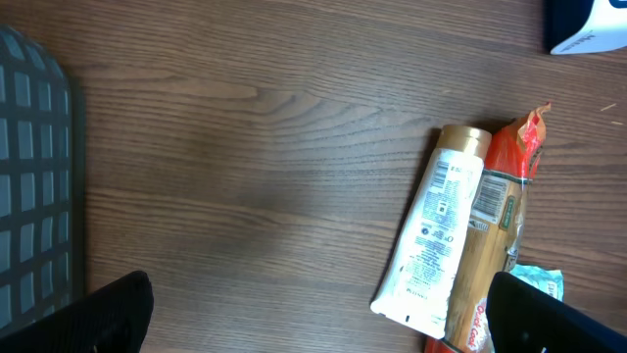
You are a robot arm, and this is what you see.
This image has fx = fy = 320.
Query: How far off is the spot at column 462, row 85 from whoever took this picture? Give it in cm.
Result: 34.2 centimeters
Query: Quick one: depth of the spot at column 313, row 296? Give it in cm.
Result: 34.5 centimeters
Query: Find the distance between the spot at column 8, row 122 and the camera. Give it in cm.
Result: 20.6 centimeters
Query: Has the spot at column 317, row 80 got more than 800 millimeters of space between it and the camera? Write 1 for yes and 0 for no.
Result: 0
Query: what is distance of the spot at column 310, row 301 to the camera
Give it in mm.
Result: 345 millimeters
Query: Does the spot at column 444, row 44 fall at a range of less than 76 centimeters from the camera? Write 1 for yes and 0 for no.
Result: 1
